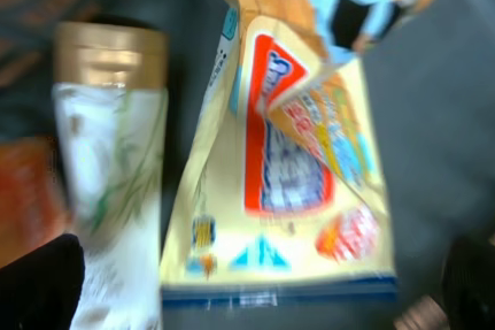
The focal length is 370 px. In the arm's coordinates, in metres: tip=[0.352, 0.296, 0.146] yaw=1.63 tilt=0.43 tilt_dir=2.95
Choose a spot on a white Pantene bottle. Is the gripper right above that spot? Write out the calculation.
White Pantene bottle: at (110, 94)
Spot straight below the gripper: (235, 189)
Gap right in the picture: about -0.053 m
Gap up in the picture: about 0.043 m
Picture right, in the arm's axes = (cos(yaw), sin(yaw)) = (cos(1.63), sin(1.63)) = (-0.059, 0.998)
Picture up, in the arm's axes = (-sin(yaw), cos(yaw)) = (-0.998, -0.059)
Move = gap right * picture right + gap up * picture up = -0.053 * (-0.059, 0.998) + 0.043 * (-0.998, -0.059) = (-0.040, -0.055) m
Goal = tip + move = (0.352, 0.296) + (-0.040, -0.055) = (0.312, 0.241) m
Distance to move = sqrt((-0.040)^2 + (-0.055)^2) = 0.068 m
Lined up (within 0.02 m)? 0.068 >= 0.02, so no
